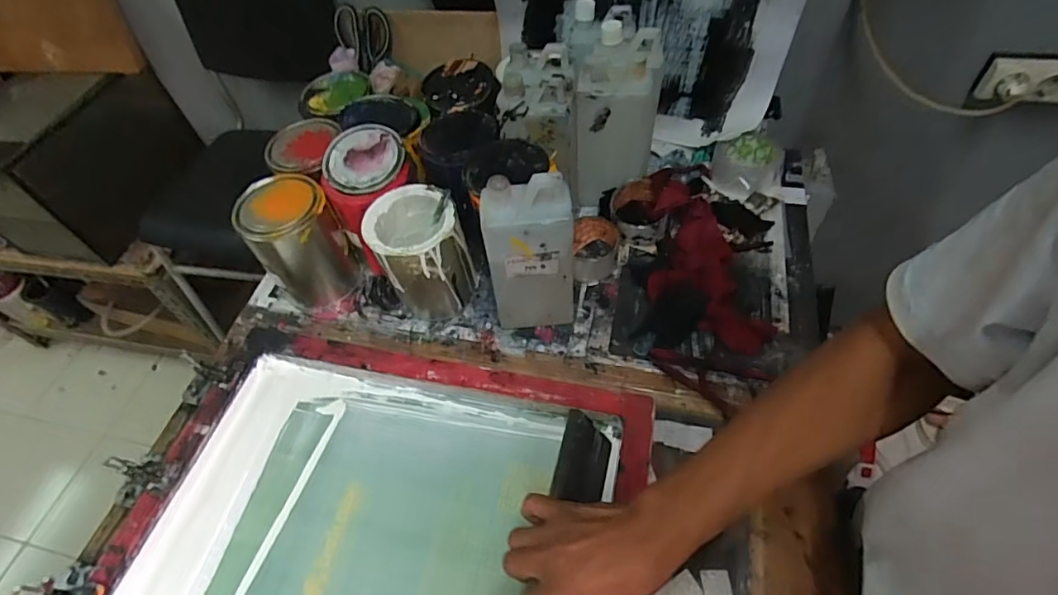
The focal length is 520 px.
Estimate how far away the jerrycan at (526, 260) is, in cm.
59.2
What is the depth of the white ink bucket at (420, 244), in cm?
67.0
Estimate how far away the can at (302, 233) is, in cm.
69.7
